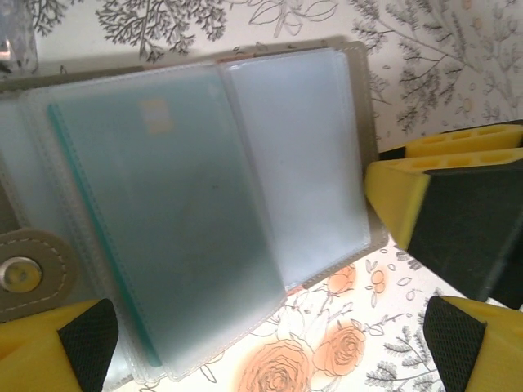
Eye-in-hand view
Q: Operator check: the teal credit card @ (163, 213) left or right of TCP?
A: Left, that's it.
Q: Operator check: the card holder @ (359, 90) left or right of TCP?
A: Right, that's it.
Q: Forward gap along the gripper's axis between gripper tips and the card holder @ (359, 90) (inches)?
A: Roughly 3.6 inches ahead of the tips.
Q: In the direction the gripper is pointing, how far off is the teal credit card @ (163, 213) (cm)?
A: Around 2.2 centimetres forward.
